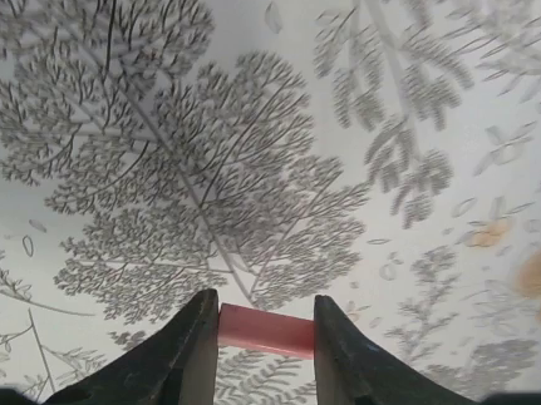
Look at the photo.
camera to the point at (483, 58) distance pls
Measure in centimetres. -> Its depth is about 13.3 cm.
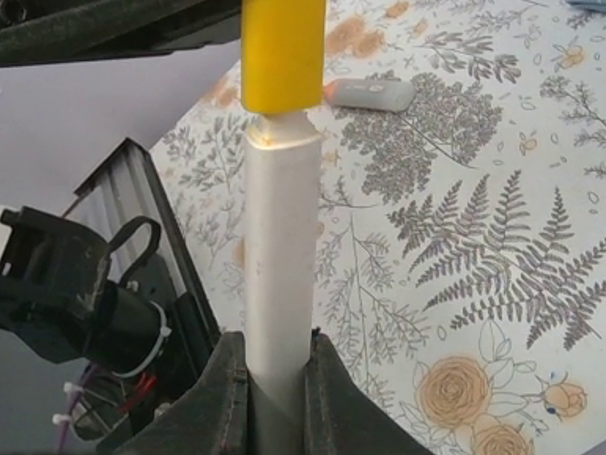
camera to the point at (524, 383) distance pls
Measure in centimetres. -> Its depth is about 30.3 cm.
